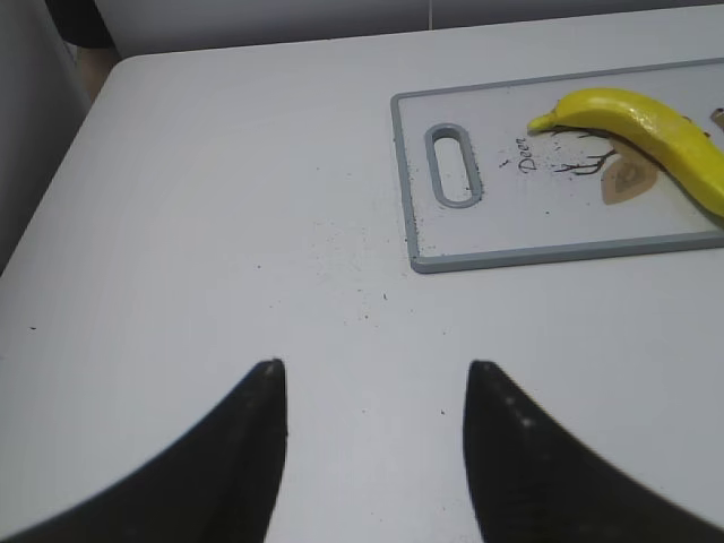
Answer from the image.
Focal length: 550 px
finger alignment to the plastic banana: Right by 215 millimetres; up by 18 millimetres.
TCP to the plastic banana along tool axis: 373 millimetres.
